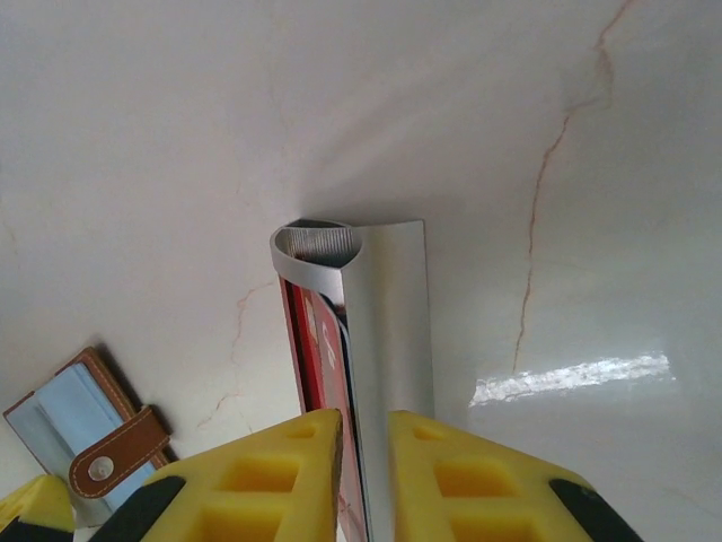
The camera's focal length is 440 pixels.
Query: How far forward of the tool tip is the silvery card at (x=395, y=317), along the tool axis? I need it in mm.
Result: About 39 millimetres.
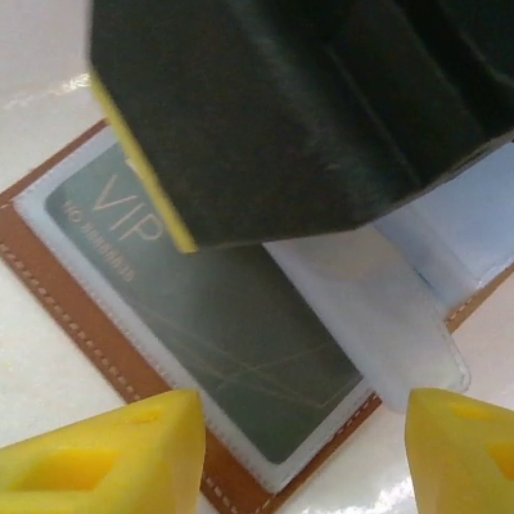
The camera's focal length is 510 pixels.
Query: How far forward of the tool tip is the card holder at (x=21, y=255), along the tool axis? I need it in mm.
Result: About 44 millimetres.
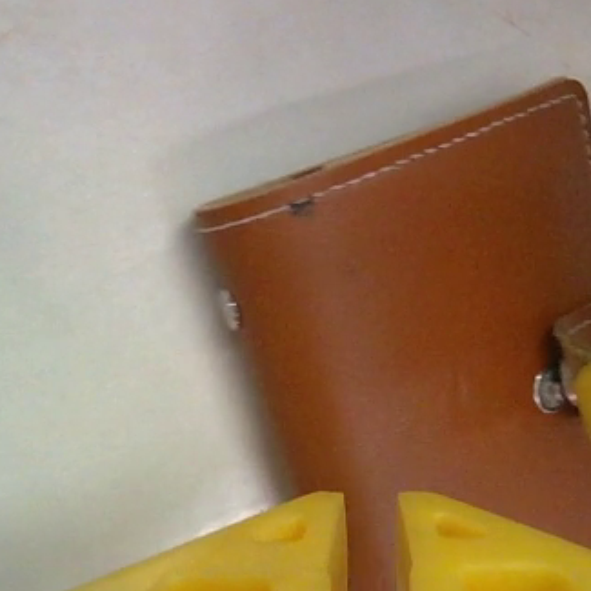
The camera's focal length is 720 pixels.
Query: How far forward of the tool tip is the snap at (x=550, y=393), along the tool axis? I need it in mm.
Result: About 38 millimetres.
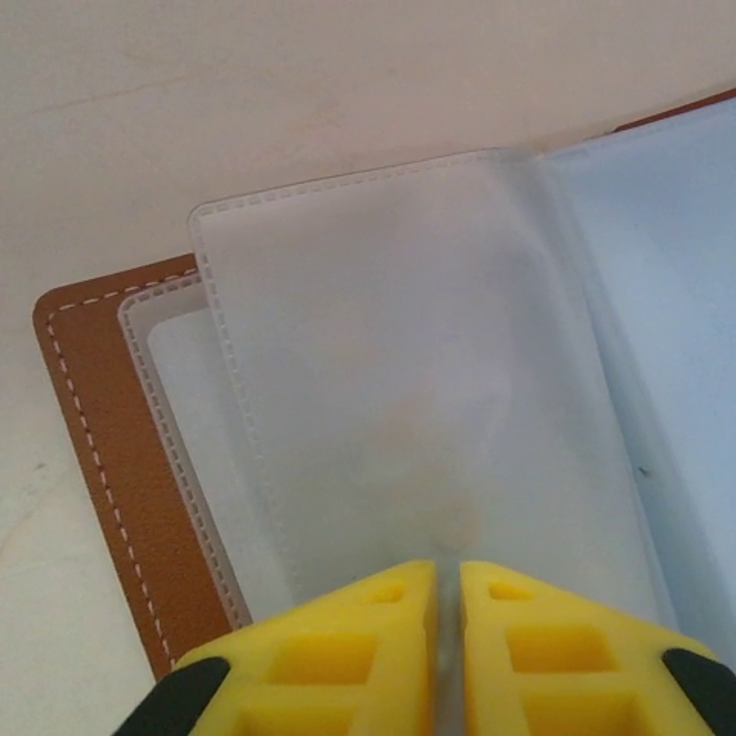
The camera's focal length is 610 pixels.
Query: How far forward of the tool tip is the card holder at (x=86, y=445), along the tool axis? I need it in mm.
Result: About 12 millimetres.
